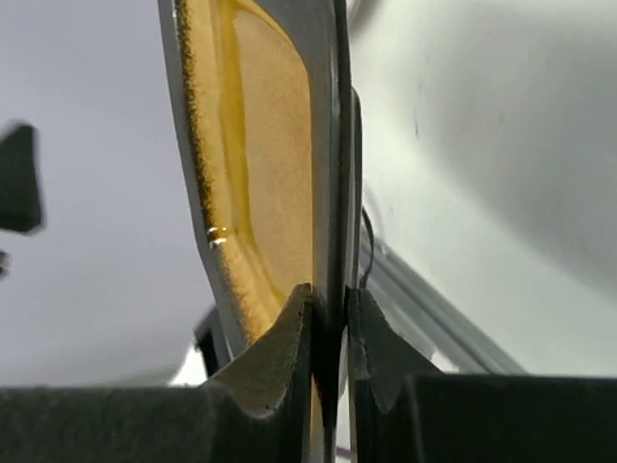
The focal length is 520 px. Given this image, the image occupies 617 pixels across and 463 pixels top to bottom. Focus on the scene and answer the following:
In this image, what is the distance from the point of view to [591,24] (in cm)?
24.6

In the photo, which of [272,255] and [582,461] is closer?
[582,461]

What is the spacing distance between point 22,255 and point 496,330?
1.866 ft

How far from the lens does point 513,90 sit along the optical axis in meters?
0.30

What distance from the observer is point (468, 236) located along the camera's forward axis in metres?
0.36

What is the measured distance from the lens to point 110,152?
0.63m

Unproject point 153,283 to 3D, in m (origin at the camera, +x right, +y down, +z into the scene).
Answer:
(-0.213, 0.071, 0.721)

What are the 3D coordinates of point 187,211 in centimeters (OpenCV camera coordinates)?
(-16.0, -2.7, 69.0)

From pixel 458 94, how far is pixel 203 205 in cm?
19.6

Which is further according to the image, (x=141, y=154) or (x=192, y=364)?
(x=141, y=154)

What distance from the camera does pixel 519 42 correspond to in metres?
0.29

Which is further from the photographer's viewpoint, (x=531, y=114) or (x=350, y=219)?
(x=531, y=114)

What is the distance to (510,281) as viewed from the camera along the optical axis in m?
0.33

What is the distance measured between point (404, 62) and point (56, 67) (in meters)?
0.39

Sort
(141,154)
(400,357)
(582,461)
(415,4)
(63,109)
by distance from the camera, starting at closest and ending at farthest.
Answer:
(582,461) → (400,357) → (415,4) → (63,109) → (141,154)

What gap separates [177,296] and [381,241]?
0.37 metres

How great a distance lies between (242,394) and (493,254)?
293mm

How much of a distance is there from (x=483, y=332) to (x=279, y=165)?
9.12 inches

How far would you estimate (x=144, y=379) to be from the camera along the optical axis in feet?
2.56

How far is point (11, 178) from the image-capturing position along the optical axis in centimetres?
34.7

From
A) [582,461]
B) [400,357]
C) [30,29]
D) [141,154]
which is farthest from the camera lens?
[141,154]

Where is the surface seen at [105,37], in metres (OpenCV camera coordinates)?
(-0.223, -0.214, 0.569)

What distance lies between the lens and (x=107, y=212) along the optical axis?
658 mm
